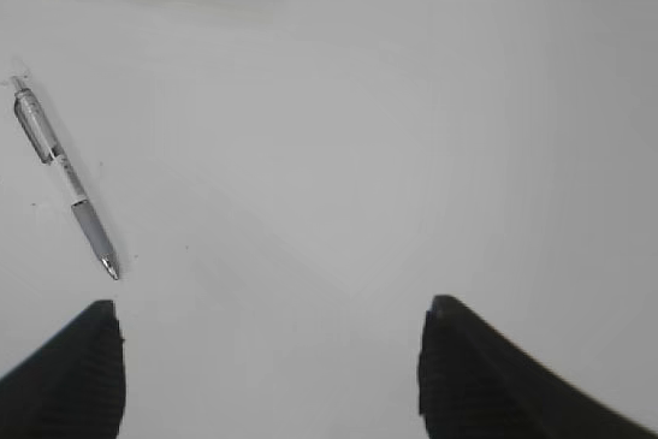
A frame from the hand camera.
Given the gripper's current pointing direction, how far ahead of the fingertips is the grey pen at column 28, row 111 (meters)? 0.280 m or so.
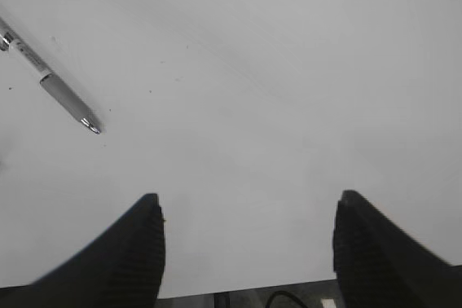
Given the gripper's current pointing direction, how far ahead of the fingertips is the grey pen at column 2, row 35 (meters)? 0.195 m or so.
